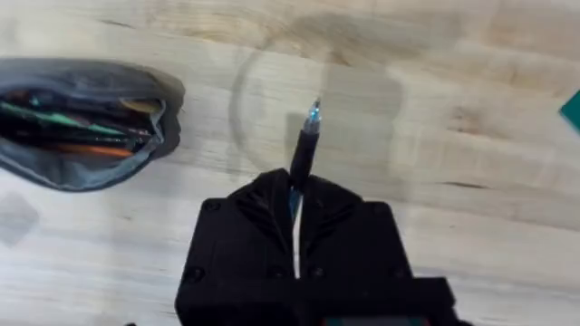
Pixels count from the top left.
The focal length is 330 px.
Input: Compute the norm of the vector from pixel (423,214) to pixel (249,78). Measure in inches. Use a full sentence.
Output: Pixel (249,78) lies at a distance from pixel (423,214) of about 9.8 in.
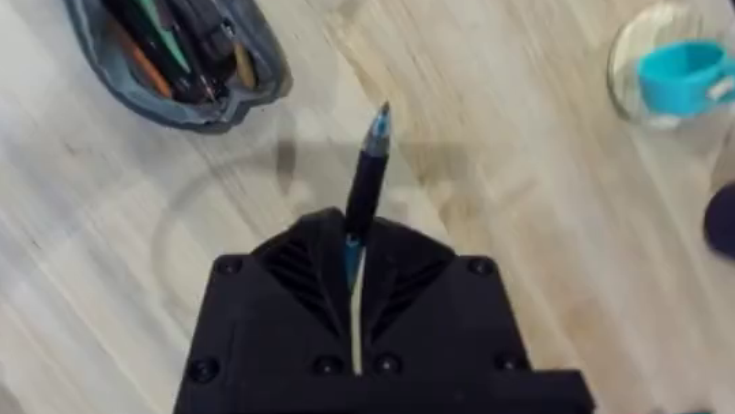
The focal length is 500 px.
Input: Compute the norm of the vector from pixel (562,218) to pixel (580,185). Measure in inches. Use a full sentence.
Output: Pixel (580,185) lies at a distance from pixel (562,218) of about 1.3 in.
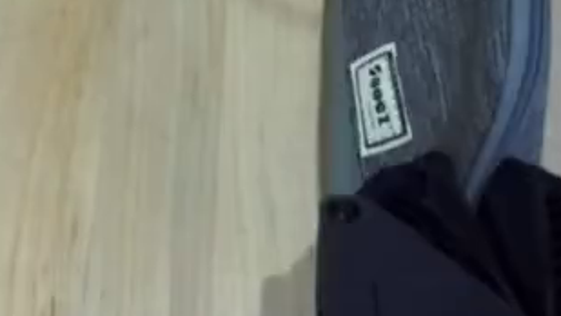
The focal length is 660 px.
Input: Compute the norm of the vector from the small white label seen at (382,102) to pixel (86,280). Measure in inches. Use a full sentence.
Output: Pixel (86,280) lies at a distance from the small white label seen at (382,102) of about 4.8 in.
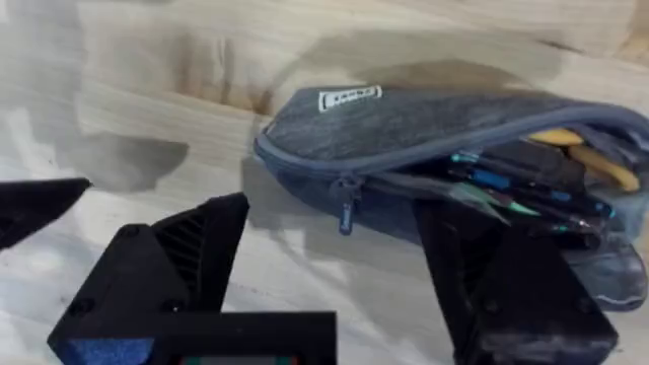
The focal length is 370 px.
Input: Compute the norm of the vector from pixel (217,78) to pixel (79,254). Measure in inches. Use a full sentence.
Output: Pixel (79,254) lies at a distance from pixel (217,78) of about 7.6 in.
